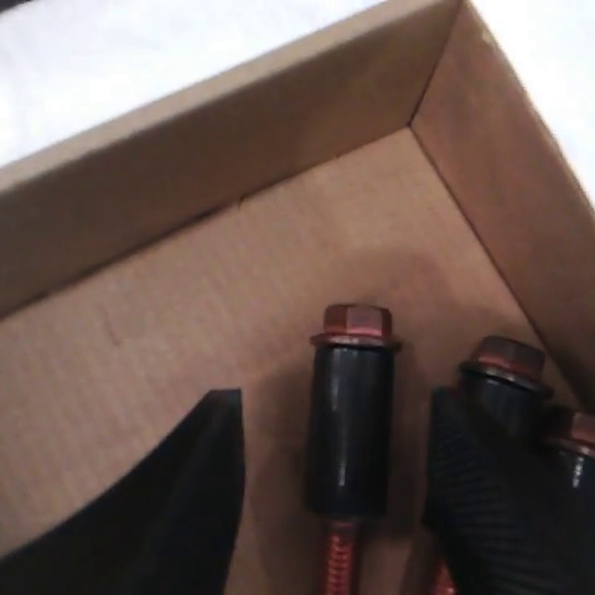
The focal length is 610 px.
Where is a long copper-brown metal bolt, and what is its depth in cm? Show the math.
Pixel: (357, 346)
Opposite edges: (308, 447), (387, 451)
Size in the image = √((387 − 308)² + (451 − 447)²) = 79 px
Physical size ≈ 1.7 cm
Distance from the camera = focal length × physical size ÷ size in the image = 610 × 1.7 ÷ 79 = 13.1 cm
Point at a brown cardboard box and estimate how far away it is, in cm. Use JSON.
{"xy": [373, 161], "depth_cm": 15.4}
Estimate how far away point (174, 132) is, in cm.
10.3
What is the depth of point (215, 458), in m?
0.094
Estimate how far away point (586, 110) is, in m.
0.164
